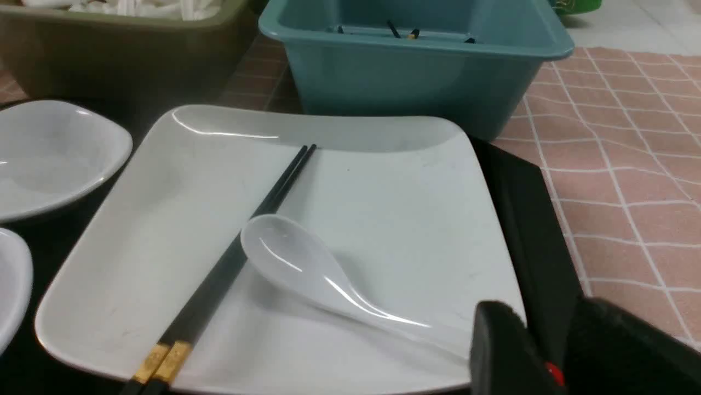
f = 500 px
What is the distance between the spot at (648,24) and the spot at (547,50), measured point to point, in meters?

0.416 meters

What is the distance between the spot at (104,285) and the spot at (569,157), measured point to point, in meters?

0.349 meters

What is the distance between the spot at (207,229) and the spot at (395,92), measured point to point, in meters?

0.174 meters

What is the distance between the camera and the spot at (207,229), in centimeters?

31.5 centimeters

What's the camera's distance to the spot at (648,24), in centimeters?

65.5 centimeters

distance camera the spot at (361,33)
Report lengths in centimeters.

59.1 centimeters

